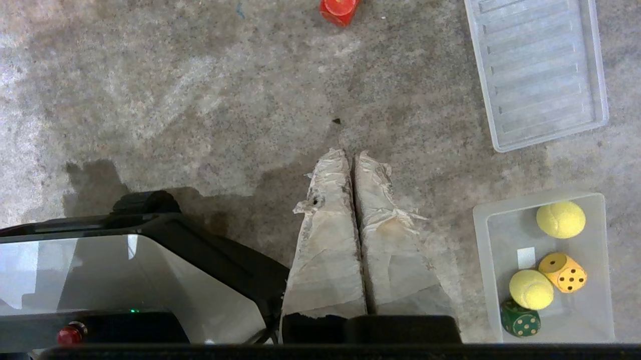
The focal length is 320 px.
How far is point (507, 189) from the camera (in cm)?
55.6
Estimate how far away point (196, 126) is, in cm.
57.0
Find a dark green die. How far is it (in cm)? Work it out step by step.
Position in the image: (519, 318)
Edge pixels: (512, 334), (524, 308)
Size in pixels = √((524 − 512)² + (334 − 308)²) = 29 px
True size ≈ 5.1 cm
Depth = focal length × true size ÷ size in pixels = 320 × 5.1 ÷ 29 = 56.3 cm
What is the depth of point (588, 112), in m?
0.521
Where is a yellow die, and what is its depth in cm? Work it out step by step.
Position in the image: (559, 268)
Edge pixels: (552, 283), (574, 261)
Size in pixels = √((574 − 552)² + (283 − 261)²) = 31 px
True size ≈ 5.2 cm
Depth = focal length × true size ÷ size in pixels = 320 × 5.2 ÷ 31 = 53.7 cm
